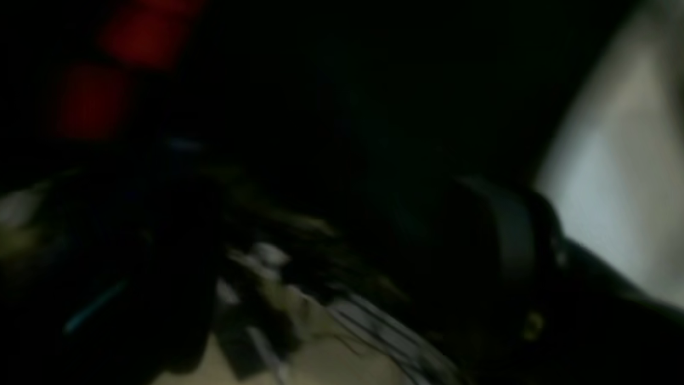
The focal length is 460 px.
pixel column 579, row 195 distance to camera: 6 in.
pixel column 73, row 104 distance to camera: 6 in.
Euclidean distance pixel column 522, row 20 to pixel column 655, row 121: 2 in.
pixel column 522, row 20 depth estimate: 6 in.
